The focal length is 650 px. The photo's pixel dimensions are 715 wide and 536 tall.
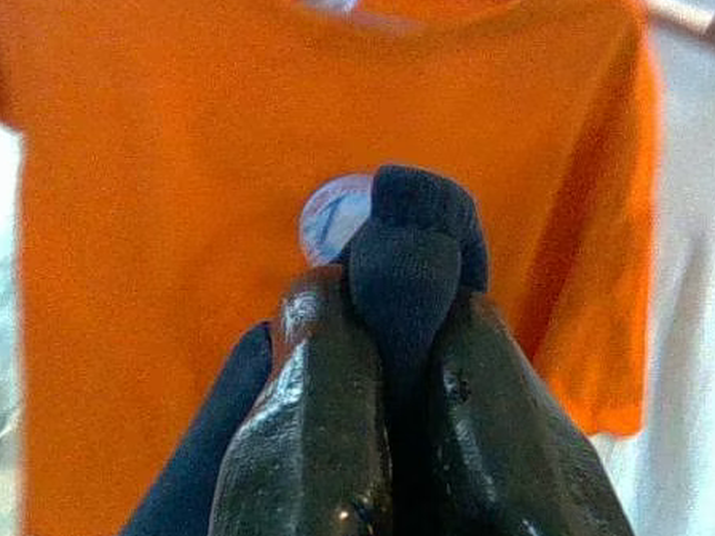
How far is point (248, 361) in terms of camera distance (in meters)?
0.093

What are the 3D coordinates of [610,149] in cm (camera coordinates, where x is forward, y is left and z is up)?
(36.4, -14.1, 6.6)

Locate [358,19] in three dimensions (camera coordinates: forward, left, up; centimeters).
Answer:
(32.5, 0.0, 12.4)

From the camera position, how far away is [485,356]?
0.069 meters

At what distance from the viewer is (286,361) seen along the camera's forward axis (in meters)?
0.070

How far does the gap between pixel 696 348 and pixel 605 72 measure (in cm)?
34.3

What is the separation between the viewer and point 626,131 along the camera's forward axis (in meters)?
0.355

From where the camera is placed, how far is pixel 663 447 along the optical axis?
2.042 feet

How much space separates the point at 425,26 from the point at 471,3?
25 millimetres

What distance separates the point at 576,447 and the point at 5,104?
1.372ft

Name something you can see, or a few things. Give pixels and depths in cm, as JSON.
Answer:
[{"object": "dark navy cloth", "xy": [412, 244], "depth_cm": 7.9}]

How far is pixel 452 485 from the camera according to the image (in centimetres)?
6.4

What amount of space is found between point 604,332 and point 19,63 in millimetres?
383

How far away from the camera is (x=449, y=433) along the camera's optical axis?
0.065 meters

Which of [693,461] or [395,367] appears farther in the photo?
[693,461]

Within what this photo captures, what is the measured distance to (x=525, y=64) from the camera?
0.337 meters

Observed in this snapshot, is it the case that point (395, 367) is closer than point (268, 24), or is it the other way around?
point (395, 367)

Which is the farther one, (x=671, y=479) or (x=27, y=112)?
(x=671, y=479)
